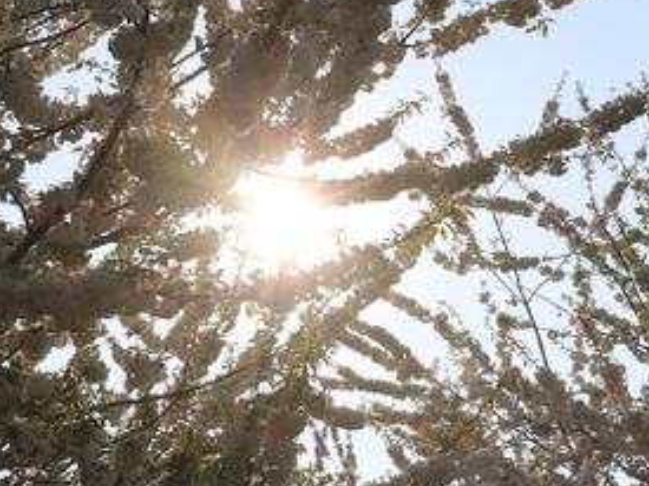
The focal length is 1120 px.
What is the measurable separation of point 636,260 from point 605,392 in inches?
32.7

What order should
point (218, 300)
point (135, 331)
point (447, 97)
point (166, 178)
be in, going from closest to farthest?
point (166, 178), point (218, 300), point (135, 331), point (447, 97)

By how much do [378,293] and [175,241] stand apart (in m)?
0.87

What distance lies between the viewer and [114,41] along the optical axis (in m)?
3.99

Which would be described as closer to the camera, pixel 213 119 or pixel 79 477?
pixel 213 119

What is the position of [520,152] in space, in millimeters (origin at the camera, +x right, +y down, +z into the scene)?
(777, -359, 4423)

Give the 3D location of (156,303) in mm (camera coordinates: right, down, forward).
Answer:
(-668, 241, 4479)

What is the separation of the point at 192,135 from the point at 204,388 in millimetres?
1206

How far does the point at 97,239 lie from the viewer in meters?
4.75

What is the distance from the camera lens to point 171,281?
4.70 m

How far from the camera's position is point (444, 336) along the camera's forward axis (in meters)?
6.85

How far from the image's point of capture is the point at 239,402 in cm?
441

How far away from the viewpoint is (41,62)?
6.32 meters

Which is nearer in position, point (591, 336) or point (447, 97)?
point (591, 336)

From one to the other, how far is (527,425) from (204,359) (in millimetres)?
2138

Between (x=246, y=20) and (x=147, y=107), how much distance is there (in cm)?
53

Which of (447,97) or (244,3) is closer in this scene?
(244,3)

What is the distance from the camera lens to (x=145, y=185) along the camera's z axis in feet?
13.5

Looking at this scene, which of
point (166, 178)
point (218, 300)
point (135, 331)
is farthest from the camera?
point (135, 331)

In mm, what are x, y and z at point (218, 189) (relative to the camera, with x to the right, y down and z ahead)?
(-377, -188, 4007)

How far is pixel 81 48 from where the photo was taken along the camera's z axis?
21.8 ft

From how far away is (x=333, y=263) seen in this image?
14.3ft

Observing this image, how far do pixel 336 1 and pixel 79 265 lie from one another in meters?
1.51
